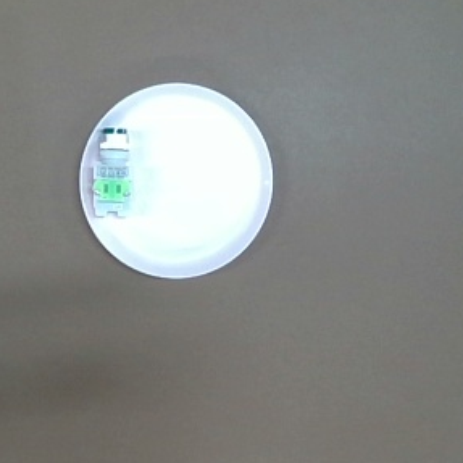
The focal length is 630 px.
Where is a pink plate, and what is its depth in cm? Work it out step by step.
Position in the image: (208, 197)
Opposite edges: (79, 181), (273, 181)
Apparent size = 273 - 79 = 194 px
Actual size ≈ 18.5 cm
Depth = focal length × actual size / apparent size = 630 × 18.5 / 194 = 60.1 cm
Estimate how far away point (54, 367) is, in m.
0.641
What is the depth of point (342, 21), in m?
0.587
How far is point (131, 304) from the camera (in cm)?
63.0
